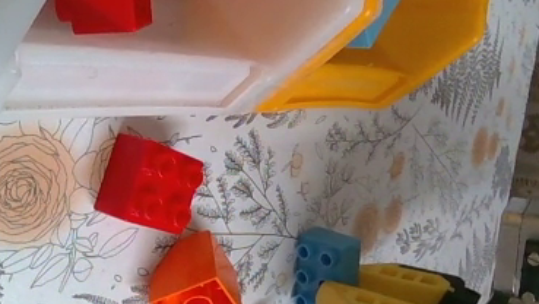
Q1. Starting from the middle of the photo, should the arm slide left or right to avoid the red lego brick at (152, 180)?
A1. right

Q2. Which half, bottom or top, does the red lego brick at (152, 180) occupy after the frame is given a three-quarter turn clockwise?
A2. bottom

